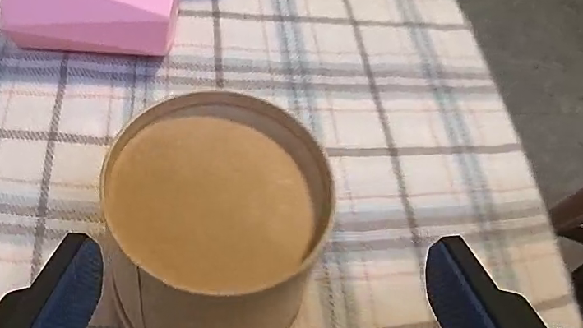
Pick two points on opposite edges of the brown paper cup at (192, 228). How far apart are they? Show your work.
Physical span ≈ 6.8 cm
Opposite edges: (105, 228), (330, 228)
Span in the image = 330 - 105 = 225 px
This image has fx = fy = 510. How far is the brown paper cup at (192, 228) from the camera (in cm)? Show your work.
Distance = focal length × physical span / span in the image = 510 × 6.8 / 225 = 15.4 cm
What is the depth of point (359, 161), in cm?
27.1
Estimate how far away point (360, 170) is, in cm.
26.8
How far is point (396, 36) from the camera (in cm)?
33.9
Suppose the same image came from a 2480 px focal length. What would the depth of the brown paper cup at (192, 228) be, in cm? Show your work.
Distance = focal length × physical span / span in the image = 2480 × 6.8 / 225 = 75.0 cm
